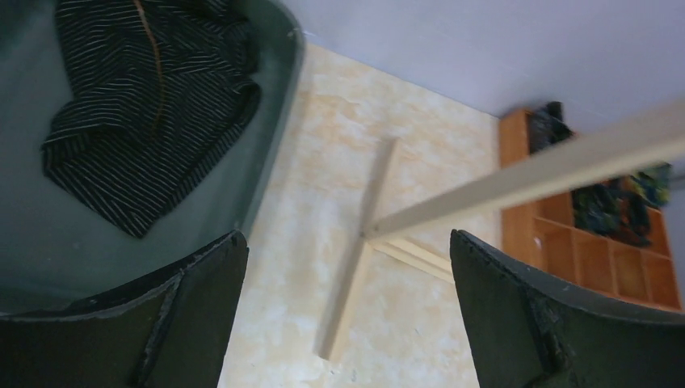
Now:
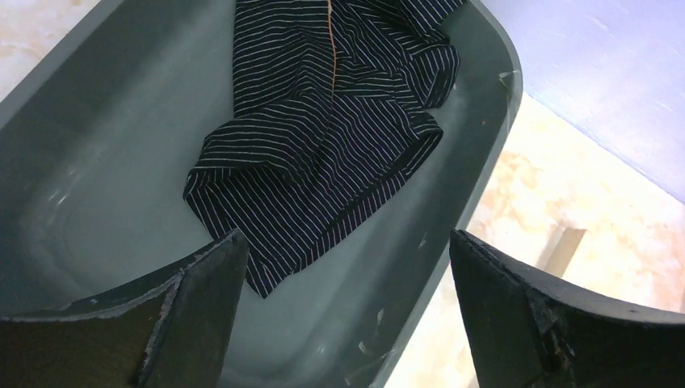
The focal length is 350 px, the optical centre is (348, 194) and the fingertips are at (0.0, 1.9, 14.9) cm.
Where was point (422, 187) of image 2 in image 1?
[257, 132]
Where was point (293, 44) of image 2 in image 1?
[114, 41]
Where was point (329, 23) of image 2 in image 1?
[145, 23]
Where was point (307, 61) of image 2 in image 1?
[127, 50]
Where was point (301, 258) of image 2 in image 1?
[166, 202]
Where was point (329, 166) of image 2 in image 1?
[172, 129]
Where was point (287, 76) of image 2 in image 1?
[114, 66]
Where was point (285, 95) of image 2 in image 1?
[113, 77]
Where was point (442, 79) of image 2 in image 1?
[248, 47]
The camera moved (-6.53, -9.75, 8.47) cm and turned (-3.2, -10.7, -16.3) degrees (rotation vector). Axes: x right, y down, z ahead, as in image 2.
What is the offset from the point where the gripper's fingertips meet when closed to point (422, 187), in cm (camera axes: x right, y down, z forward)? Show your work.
Same point in image 1: (257, 132)
Lens distortion: small
Without the rotation = (257, 132) rotated by (3.2, 10.7, 16.3) degrees = (346, 100)
Shift in y = 100 - 187 = -87 px
Pixels from centre = 100 - 194 = -94 px
Depth = (focal length * move down - pixels from centre * move ahead) / shift = (350 * (-9.75) - (-94) * 8.47) / (-87) = (-3412.5 - (-796.18)) / (-87) = -2616.32 / (-87) = 30.1 cm
Right of the camera = (x - centre x) * depth / focal length = (422 - 348) * 30.1 / 350 = 6.4 cm
Down from the camera = (y - centre y) * depth / focal length = (187 - 194) * 30.1 / 350 = -0.6 cm
From the fingertips = (right, down, depth) - fingertips = (6.4, -0.6, 30.1) - (0.0, 1.9, 14.9) = (6.4, -2.5, 15.2) cm
Between the fingers? no
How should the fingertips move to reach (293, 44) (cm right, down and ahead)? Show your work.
Same point in image 1: (114, 41)
Lens distortion: small
Without the rotation = (114, 41) rotated by (3.2, 10.7, 16.3) degrees = (243, -16)
Shift in y = -16 - 44 = -60 px
Pixels from centre = -16 - 194 = -210 px
Depth = (focal length * move down - pixels from centre * move ahead) / shift = (350 * (-9.75) - (-210) * 8.47) / (-60) = (-3412.5 - (-1778.7)) / (-60) = -1633.8 / (-60) = 27.2 cm
Right of the camera = (x - centre x) * depth / focal length = (293 - 348) * 27.2 / 350 = -4.3 cm
Down from the camera = (y - centre y) * depth / focal length = (44 - 194) * 27.2 / 350 = -11.7 cm
From the fingertips = (right, down, depth) - fingertips = (-4.3, -11.7, 27.2) - (0.0, 1.9, 14.9) = (-4.3, -13.6, 12.3) cm
Between the fingers? no
